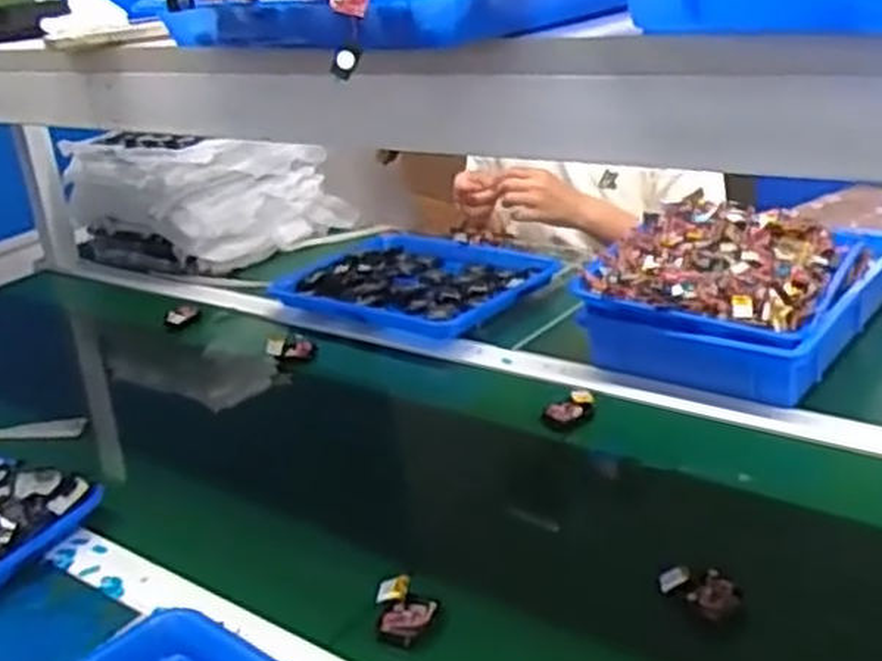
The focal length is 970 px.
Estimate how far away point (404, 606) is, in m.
0.683
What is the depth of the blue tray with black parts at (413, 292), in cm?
128.9
